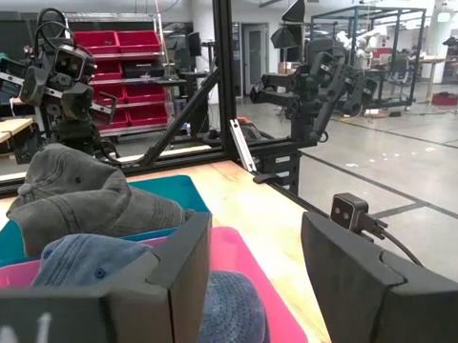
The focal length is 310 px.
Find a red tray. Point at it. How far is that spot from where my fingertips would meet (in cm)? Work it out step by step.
Where the fingertips would meet: at (258, 228), depth ~ 11.0 cm
Red tray: at (149, 114), depth ~ 375.3 cm
Ahead = object depth - fingertip depth = 375.3 - 11.0 = 364.3 cm
Right of the fingertips ~ -98.9 cm
Down from the fingertips ~ -74.2 cm
Distance = sqrt(ahead**2 + right**2 + down**2) = sqrt(364.3**2 + (-98.9)**2 + (-74.2)**2) = 384.7 cm
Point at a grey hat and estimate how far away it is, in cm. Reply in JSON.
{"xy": [77, 199], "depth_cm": 34.2}
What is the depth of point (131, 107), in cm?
365.9
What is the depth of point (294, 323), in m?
0.222
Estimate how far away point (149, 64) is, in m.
3.769
